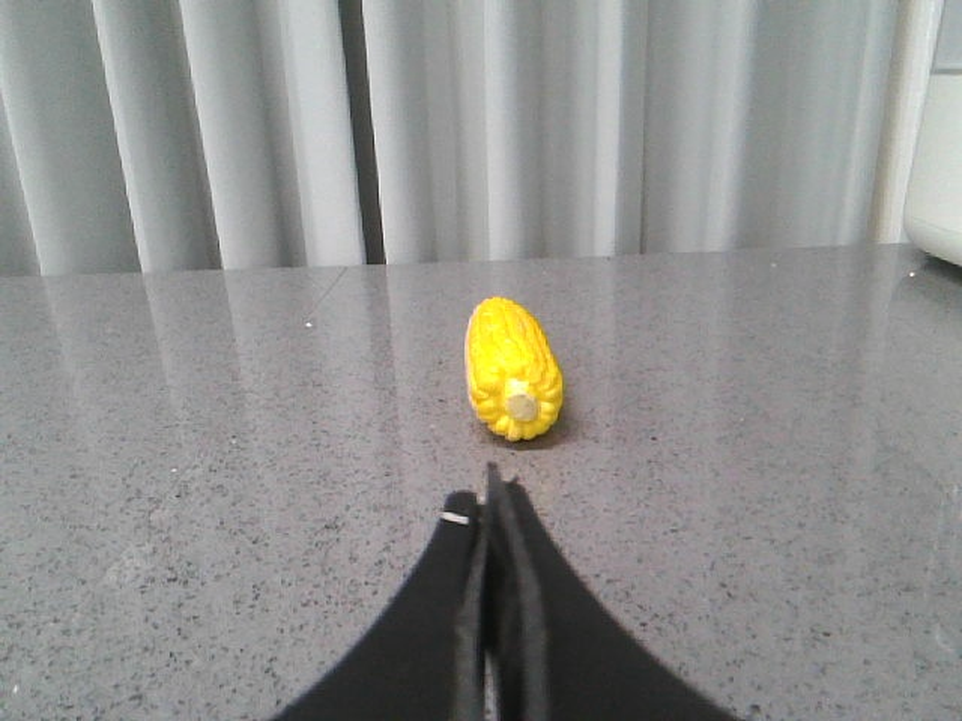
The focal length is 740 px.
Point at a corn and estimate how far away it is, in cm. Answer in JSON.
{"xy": [516, 383], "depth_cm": 36.5}
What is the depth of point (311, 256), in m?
0.791
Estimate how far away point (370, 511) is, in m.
0.328
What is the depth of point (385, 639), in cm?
7.4
